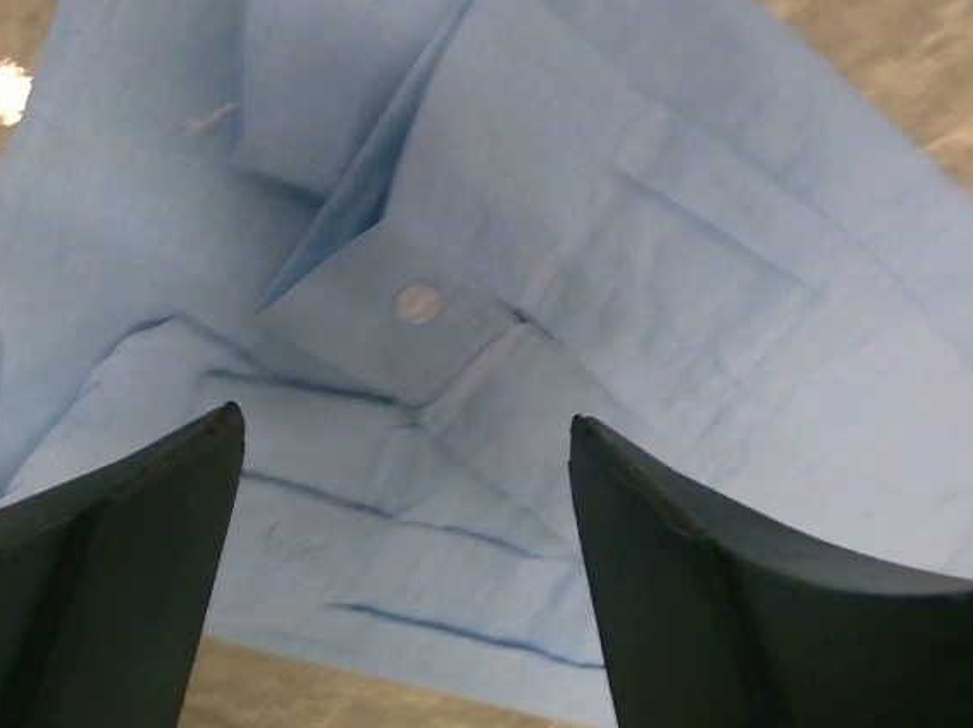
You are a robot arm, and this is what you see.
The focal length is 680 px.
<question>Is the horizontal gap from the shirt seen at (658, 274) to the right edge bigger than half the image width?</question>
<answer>no</answer>
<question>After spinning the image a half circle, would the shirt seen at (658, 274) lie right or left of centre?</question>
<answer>left</answer>
